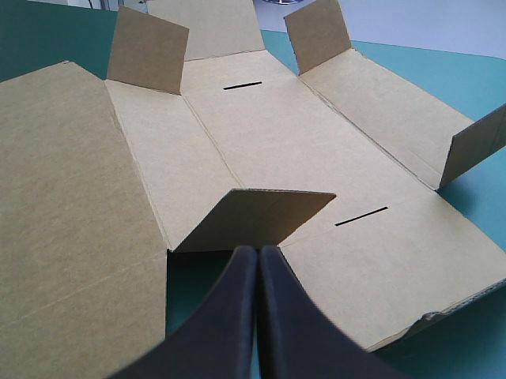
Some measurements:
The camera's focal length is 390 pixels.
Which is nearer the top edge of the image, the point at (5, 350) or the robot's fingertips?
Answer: the robot's fingertips
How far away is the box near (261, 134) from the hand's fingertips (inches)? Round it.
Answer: 14
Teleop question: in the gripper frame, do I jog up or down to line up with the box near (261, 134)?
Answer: down
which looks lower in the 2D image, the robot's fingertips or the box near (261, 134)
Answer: the robot's fingertips
